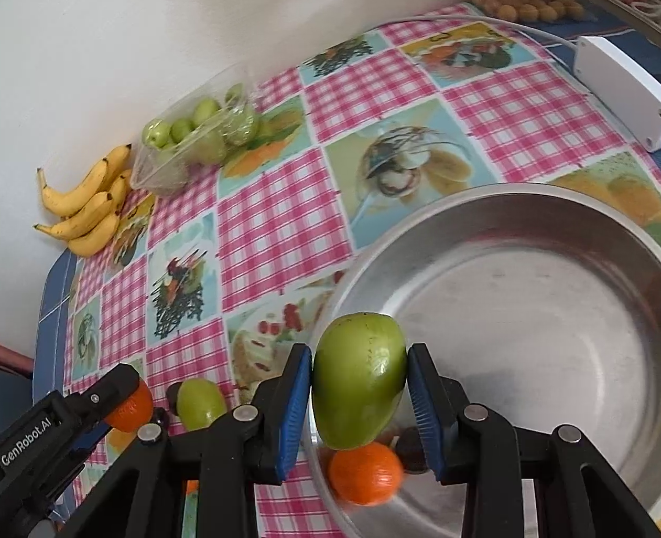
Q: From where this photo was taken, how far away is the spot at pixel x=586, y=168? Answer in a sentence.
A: Seen from the camera, the spot at pixel x=586, y=168 lies at a depth of 17.2 cm.
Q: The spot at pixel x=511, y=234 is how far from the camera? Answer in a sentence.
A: The spot at pixel x=511, y=234 is at a depth of 17.7 cm.
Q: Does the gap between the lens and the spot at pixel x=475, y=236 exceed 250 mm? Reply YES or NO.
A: NO
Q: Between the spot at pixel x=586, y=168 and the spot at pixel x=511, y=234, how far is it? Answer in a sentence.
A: The distance separating the spot at pixel x=511, y=234 and the spot at pixel x=586, y=168 is roughly 9.1 cm.
